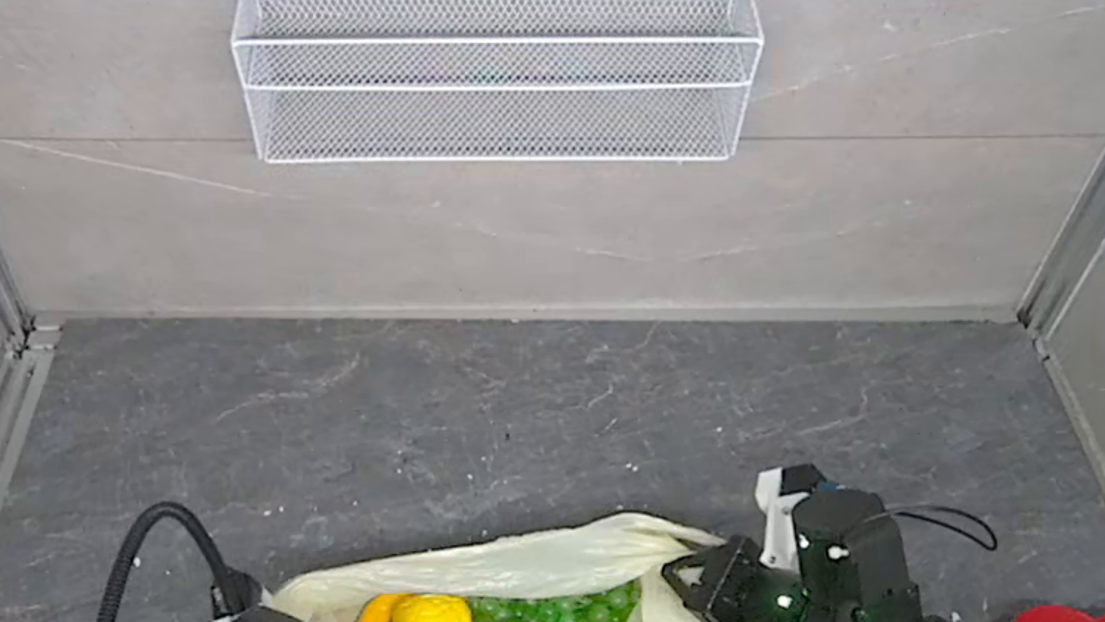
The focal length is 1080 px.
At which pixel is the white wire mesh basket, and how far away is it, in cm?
(575, 74), 90.2 cm
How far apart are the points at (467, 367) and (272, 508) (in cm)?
26.9
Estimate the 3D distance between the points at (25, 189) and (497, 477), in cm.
58.4
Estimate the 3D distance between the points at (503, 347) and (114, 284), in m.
0.451
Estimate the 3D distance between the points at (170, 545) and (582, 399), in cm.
45.1
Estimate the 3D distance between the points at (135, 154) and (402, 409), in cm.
37.7
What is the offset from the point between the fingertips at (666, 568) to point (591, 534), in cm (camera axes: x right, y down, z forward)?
-6.4, -2.9, -1.3
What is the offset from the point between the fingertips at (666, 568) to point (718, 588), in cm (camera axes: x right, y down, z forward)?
1.8, -0.1, -11.0
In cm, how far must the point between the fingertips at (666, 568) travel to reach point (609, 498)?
19.7
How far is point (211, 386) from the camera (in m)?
1.174
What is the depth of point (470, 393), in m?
1.166
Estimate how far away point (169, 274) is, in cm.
122.0
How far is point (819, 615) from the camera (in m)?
0.738
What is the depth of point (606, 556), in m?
0.872
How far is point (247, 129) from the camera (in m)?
0.932
